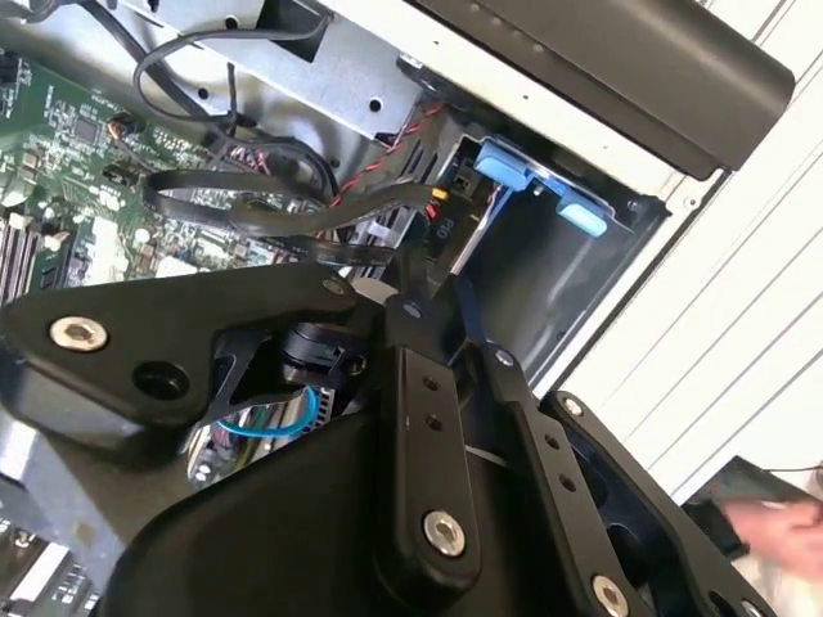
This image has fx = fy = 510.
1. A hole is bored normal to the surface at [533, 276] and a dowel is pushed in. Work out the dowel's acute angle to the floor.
Approx. 3°
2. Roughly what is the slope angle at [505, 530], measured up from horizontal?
Approx. 89°
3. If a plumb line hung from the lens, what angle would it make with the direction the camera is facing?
Approx. 28°
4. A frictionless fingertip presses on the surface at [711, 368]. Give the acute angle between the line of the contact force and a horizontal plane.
Approx. 90°
